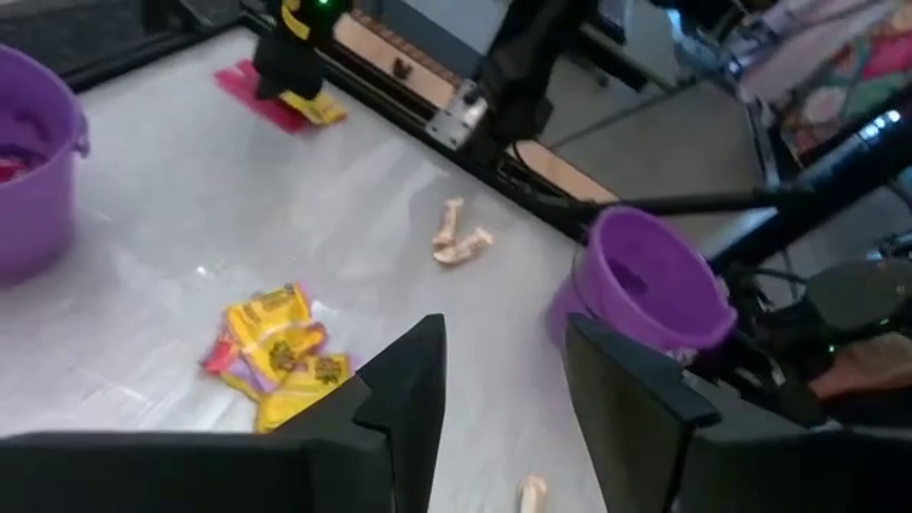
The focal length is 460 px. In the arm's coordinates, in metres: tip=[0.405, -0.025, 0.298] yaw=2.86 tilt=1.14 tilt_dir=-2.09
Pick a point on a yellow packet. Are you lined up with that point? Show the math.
Yellow packet: pixel (321, 372)
Where the gripper would land if it went straight down: below the image
Gap right in the image: about 0.004 m
Gap up in the image: about 0.125 m
Image right, in the arm's axes = (cos(yaw), sin(yaw)) = (cos(2.86), sin(2.86)) = (-0.961, 0.278)
Image up, in the arm's axes = (-sin(yaw), cos(yaw)) = (-0.278, -0.961)
Move = gap right * image right + gap up * image up = 0.004 * (-0.961, 0.278) + 0.125 * (-0.278, -0.961) = (-0.039, -0.119) m
New position = tip + move = (0.405, -0.025) + (-0.039, -0.119) = (0.366, -0.144) m
Length of the move = sqrt((-0.039)^2 + (-0.119)^2) = 0.125 m
Lined up (within 0.02 m)? 0.125 >= 0.02, so no
